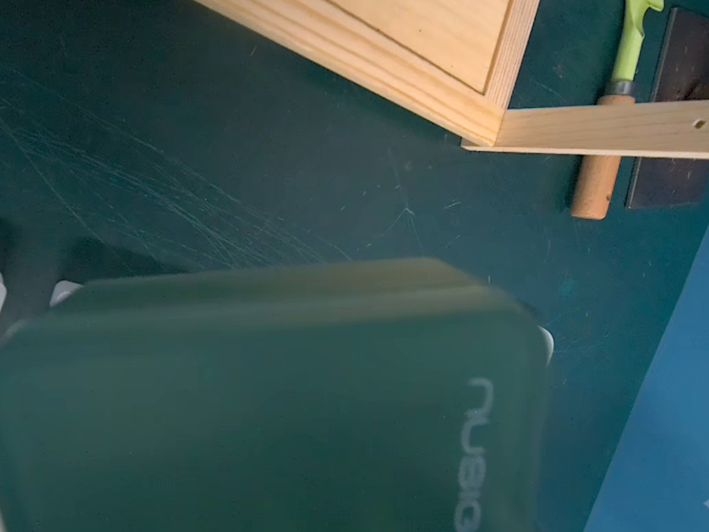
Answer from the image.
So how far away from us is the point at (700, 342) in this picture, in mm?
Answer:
547 mm
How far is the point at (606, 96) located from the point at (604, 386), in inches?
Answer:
11.4 in
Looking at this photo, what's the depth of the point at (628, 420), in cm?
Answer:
57.0 cm
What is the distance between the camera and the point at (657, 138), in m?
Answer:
0.202 m
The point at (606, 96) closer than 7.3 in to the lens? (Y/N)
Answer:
N
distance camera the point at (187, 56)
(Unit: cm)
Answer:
17.9 cm
